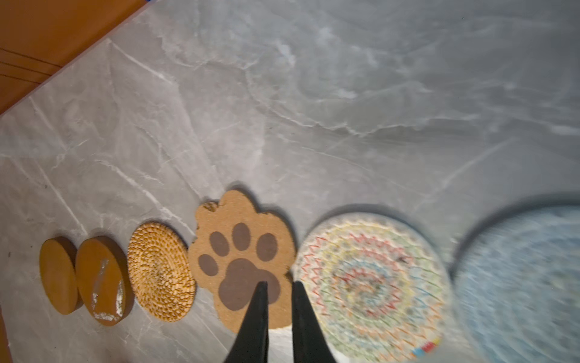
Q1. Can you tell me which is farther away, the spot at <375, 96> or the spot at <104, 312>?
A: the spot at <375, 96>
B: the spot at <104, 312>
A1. B

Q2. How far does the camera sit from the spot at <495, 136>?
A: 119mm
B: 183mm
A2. A

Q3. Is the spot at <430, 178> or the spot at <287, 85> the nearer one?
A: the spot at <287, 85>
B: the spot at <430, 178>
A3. B

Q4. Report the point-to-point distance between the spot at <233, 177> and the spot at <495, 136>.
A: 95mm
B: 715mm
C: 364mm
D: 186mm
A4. D

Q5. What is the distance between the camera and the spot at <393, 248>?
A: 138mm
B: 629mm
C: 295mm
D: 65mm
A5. A

